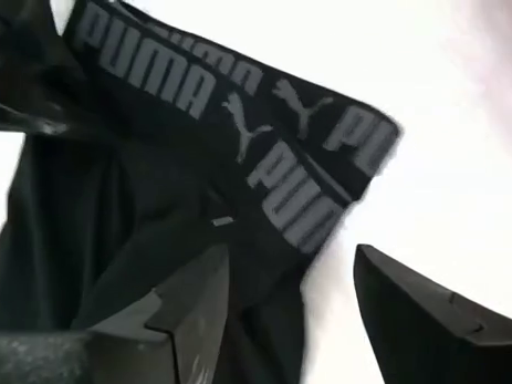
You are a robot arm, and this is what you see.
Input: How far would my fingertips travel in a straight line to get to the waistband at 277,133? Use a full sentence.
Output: The gap from the gripper tips to the waistband at 277,133 is around 114 millimeters.
